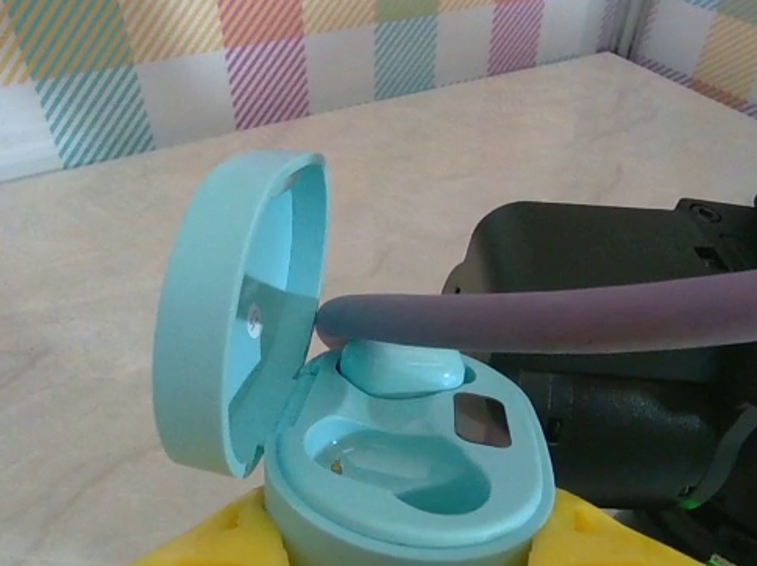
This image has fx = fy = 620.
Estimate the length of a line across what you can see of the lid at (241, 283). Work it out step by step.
Real span: about 4.1 cm
Edge pixels: (208, 470), (266, 151)
Span in the image = sqrt((266 - 208)^2 + (470 - 151)^2) = 324 px
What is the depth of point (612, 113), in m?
0.728
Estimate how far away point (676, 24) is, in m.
0.859
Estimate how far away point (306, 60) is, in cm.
66.3
